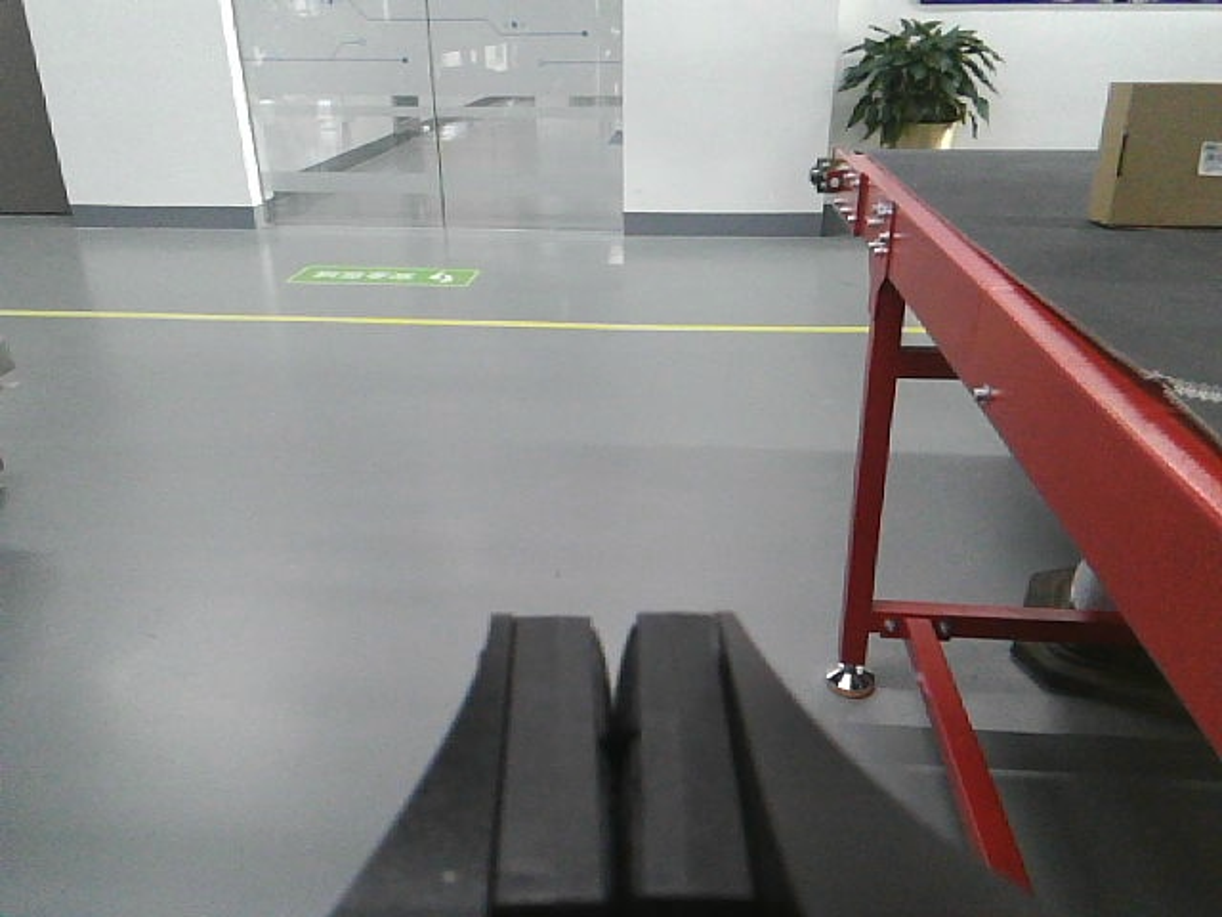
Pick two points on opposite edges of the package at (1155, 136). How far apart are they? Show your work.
Actual size: about 15.6 cm
Endpoints: (1155, 83), (1155, 226)
Apparent size = 226 - 83 = 143 px
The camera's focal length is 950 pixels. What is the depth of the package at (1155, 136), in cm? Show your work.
Distance = focal length * actual size / apparent size = 950 * 15.6 / 143 = 103.6 cm
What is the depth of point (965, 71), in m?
4.00
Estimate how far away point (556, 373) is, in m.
2.80
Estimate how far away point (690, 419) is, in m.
2.48
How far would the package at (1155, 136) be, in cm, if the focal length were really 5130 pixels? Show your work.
Distance = focal length * actual size / apparent size = 5130 * 15.6 / 143 = 559.6 cm
